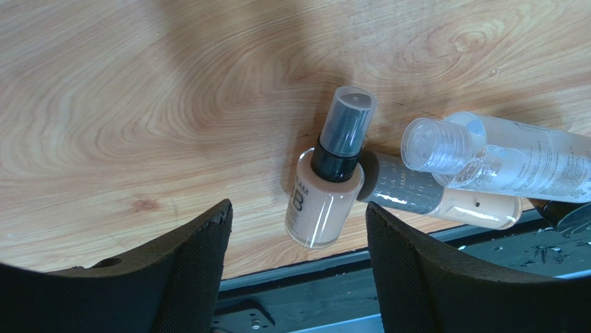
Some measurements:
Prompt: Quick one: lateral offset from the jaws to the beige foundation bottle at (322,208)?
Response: 1.2 centimeters to the right, more or less.

